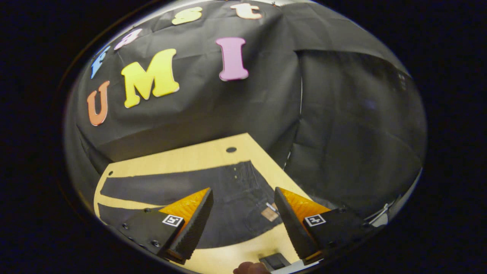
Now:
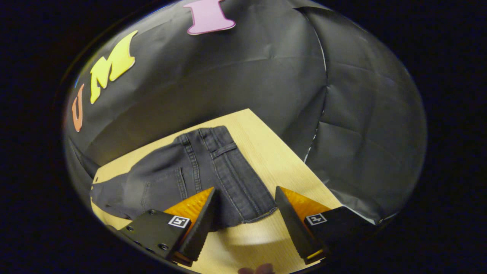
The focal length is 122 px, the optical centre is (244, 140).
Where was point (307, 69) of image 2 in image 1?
[288, 108]
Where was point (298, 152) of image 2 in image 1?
[279, 164]
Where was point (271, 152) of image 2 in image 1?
[263, 160]
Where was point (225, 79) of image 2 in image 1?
[236, 114]
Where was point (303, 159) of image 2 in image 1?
[283, 169]
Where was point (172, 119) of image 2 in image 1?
[196, 135]
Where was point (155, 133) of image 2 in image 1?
[180, 144]
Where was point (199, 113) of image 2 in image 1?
[215, 134]
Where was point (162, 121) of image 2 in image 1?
[188, 136]
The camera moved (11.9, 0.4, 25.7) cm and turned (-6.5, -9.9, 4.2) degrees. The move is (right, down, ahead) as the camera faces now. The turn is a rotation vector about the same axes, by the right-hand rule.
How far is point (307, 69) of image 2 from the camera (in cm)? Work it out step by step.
Match in image 1: (288, 108)
Lens distortion: too large to triangulate
Depth by eye ≈ 37.2 cm
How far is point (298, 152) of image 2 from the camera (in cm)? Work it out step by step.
Match in image 1: (279, 164)
Lens distortion: too large to triangulate
Depth by eye ≈ 69.8 cm
